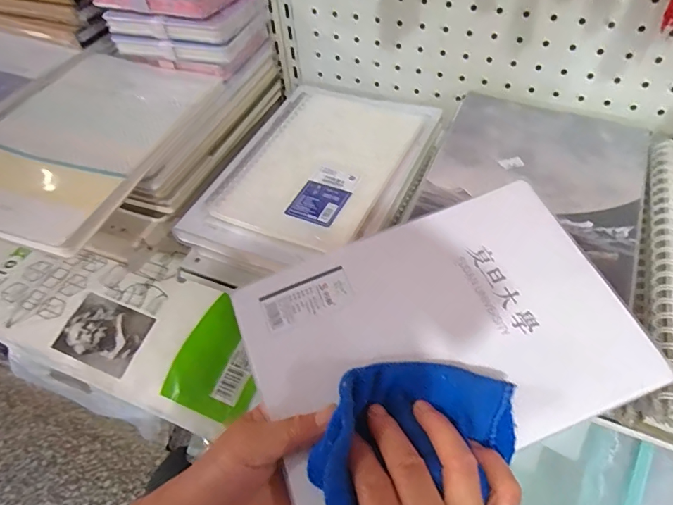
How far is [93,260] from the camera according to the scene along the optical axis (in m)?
0.655

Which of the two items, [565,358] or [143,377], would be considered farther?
[143,377]

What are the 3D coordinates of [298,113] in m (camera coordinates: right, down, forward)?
(-0.043, -0.157, 0.521)

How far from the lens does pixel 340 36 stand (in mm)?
526

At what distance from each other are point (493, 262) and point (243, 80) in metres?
0.355

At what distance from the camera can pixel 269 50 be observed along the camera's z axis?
22.14 inches

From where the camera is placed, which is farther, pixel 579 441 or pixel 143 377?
pixel 143 377

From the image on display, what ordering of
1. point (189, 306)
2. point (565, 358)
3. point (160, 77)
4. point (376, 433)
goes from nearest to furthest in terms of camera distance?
1. point (376, 433)
2. point (565, 358)
3. point (160, 77)
4. point (189, 306)

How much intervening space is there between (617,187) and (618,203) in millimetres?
19

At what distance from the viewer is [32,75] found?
19.43 inches

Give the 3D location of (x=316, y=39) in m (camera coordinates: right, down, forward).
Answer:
(-0.023, -0.248, 0.540)

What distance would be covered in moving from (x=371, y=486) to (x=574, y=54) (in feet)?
1.417

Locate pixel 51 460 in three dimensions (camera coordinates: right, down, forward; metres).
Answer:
(-0.668, 0.487, 1.061)

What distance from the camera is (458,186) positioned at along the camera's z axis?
0.407 m

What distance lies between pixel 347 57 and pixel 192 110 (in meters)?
0.194

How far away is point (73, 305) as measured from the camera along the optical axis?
0.606m

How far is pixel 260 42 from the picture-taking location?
0.541 meters

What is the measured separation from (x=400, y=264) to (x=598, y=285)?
138 mm

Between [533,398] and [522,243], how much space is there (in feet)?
0.375

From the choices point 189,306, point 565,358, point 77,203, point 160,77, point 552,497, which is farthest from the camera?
point 189,306

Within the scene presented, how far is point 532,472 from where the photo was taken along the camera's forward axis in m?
0.481

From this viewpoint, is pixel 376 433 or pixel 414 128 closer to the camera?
pixel 376 433

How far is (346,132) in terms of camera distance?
48.6 centimetres
